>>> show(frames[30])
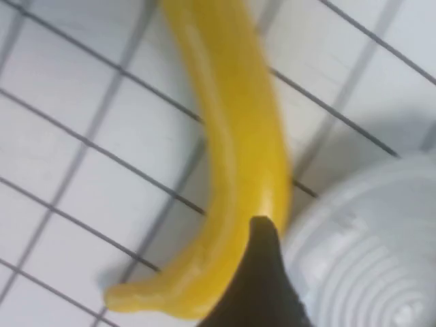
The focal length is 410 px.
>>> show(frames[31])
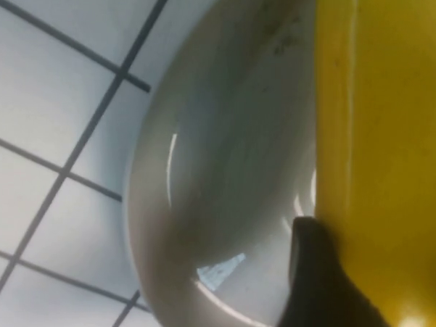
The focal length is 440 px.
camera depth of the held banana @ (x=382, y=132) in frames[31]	9.9 centimetres
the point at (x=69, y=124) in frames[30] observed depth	20.2 centimetres
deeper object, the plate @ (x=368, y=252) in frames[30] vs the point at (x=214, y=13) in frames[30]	the plate @ (x=368, y=252) in frames[30]
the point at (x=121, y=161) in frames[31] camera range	15.5 centimetres
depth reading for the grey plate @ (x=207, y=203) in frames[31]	16.4 centimetres
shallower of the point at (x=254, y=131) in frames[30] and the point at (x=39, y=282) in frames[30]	the point at (x=254, y=131) in frames[30]
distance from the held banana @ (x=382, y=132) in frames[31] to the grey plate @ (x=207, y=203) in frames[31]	8.0 centimetres
